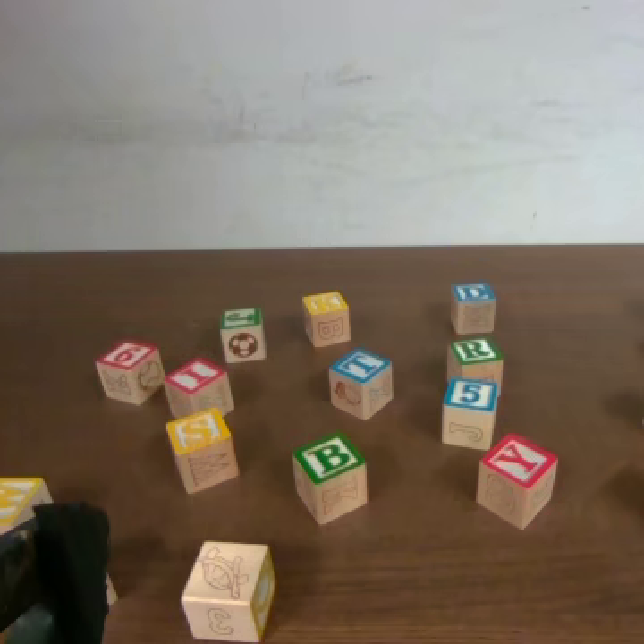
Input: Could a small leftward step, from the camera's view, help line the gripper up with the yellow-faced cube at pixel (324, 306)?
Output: yes
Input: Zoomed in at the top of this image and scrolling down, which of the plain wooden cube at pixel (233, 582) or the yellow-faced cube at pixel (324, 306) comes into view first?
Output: the yellow-faced cube
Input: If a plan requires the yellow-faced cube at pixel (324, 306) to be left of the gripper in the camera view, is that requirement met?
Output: yes
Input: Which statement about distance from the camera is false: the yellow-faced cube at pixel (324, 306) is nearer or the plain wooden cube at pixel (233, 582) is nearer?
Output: the yellow-faced cube is nearer
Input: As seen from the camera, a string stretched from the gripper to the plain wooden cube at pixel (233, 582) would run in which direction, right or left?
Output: left
